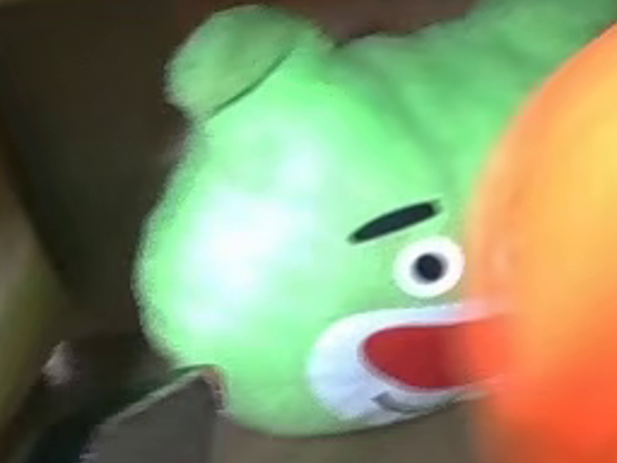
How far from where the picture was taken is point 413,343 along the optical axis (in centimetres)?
18.1

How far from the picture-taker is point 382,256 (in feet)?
0.573

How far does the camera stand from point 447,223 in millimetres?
172

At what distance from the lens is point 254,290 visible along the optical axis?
0.179 m

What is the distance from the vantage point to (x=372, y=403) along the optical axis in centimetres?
18.8

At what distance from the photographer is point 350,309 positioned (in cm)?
17.8

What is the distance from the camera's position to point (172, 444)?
0.096 m

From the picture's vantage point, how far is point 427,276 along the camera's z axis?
0.175m
